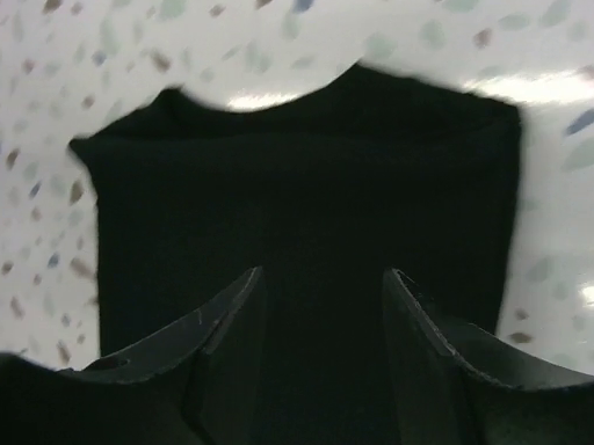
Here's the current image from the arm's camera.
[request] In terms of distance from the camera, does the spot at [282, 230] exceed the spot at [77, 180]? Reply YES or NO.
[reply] NO
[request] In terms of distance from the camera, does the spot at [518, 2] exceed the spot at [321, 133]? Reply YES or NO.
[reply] NO
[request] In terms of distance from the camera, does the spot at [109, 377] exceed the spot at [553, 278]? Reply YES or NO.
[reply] NO
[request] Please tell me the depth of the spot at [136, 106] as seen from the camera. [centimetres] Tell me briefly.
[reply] Approximately 31.1 cm.
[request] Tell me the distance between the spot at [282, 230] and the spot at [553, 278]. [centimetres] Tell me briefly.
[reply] Looks like 14.3 cm.
